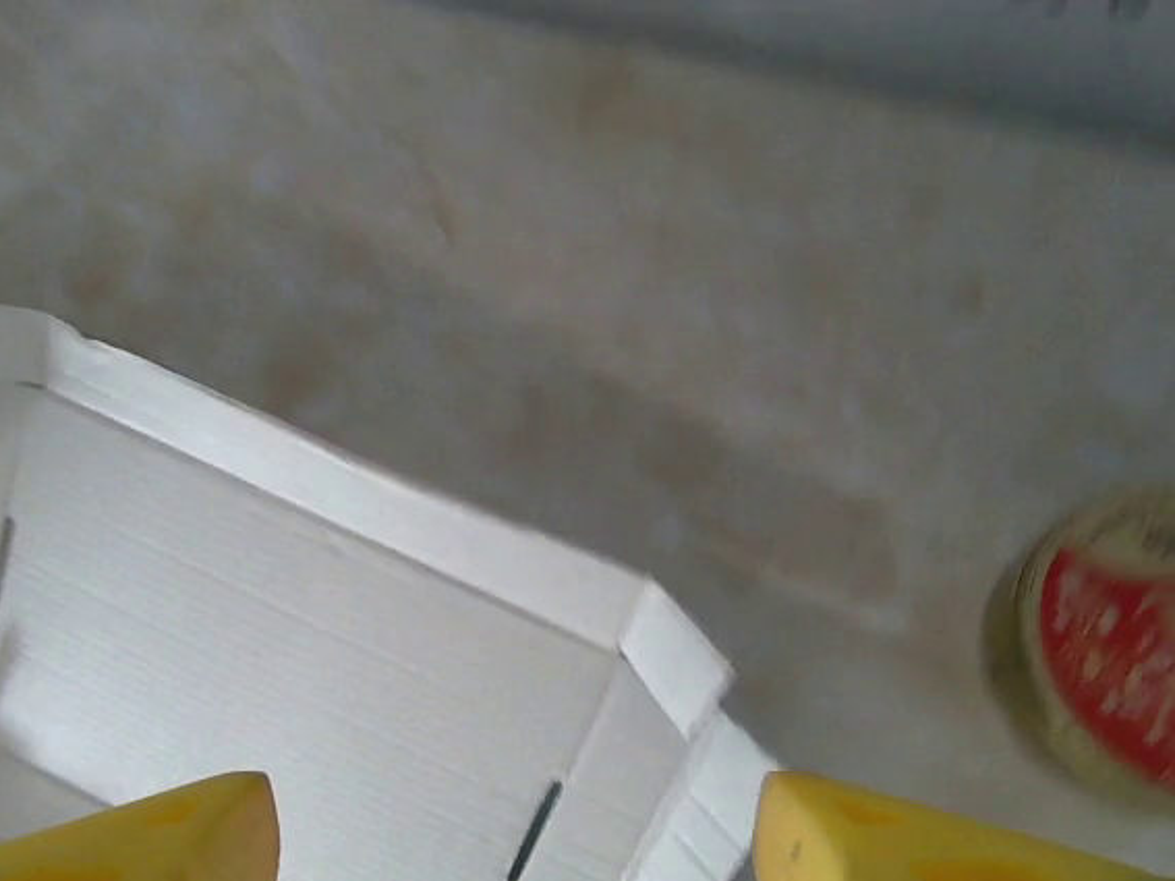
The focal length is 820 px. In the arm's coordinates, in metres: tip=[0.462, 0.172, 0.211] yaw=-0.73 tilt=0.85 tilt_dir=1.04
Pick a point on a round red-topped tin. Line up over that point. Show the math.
Round red-topped tin: at (1103, 654)
Where the gripper would land: (633, 819)
Offset right in the image: about 0.135 m
Offset up in the image: about 0.042 m
Image right, in the arm's axes = (cos(yaw), sin(yaw)) = (cos(-0.73), sin(-0.73)) = (0.745, -0.667)
Image up, in the arm's axes = (-sin(yaw), cos(yaw)) = (0.667, 0.745)
Move = offset right * image right + offset up * image up = 0.135 * (0.745, -0.667) + 0.042 * (0.667, 0.745) = (0.129, -0.059) m
Target = tip + move = (0.462, 0.172) + (0.129, -0.059) = (0.591, 0.113) m
Distance to move = sqrt(0.129^2 + (-0.059)^2) = 0.142 m
Lined up already (within 0.02 m)? 0.142 >= 0.02, so no
